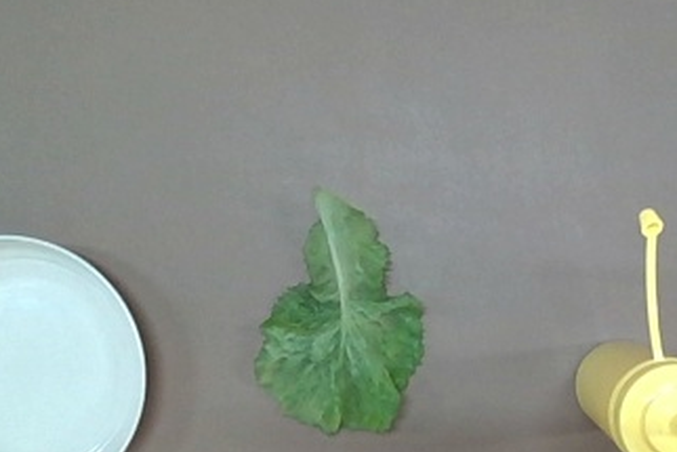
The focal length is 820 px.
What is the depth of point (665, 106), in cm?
57.7
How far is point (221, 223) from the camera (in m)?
0.594
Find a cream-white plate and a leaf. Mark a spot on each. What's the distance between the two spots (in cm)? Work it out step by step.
Cream-white plate: pixel (7, 354), depth ~ 60.1 cm
Leaf: pixel (339, 354), depth ~ 58.5 cm
Gap across the image ~ 24.9 cm
Depth gap = 60.1 - 58.5 = 1.6 cm
Straight-line distance = sqrt(gap across the image**2 + depth gap**2) = sqrt(24.9**2 + 1.6**2) = 25.0 cm
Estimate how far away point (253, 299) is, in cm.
59.8
